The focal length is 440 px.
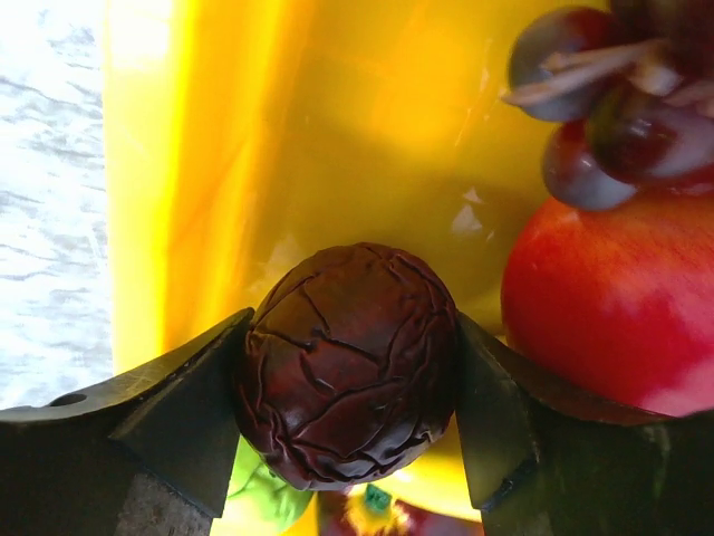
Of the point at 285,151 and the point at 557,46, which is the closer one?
the point at 557,46

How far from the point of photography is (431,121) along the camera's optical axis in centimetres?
12.3

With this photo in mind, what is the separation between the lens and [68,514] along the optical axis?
0.061 m

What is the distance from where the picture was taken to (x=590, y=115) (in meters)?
0.083

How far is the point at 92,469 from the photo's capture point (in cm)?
6.1

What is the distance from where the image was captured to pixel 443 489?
13.8cm

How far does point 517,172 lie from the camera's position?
0.133 m

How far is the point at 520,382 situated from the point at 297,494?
12.4cm

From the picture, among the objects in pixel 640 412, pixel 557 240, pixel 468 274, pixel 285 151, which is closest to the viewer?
pixel 640 412

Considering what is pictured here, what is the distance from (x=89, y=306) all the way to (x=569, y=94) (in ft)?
0.663

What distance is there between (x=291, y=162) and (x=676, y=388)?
11.3 centimetres

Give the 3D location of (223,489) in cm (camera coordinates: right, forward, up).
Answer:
(-3.7, 11.4, -5.9)

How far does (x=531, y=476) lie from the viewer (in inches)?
2.82

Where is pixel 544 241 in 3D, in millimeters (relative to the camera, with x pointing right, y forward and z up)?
(46, 113, 6)

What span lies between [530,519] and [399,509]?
0.300 ft

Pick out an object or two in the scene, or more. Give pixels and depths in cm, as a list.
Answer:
- red fruit [614, 302]: 9.7 cm
- wrinkled dark maroon fruit [346, 391]: 10.5 cm

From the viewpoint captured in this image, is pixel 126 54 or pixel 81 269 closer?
pixel 126 54

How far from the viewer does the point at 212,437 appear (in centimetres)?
10.6
